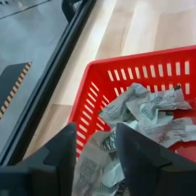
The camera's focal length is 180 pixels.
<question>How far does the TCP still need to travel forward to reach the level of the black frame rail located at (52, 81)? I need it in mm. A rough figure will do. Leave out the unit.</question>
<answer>172</answer>
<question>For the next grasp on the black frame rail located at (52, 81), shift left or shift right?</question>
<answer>left</answer>
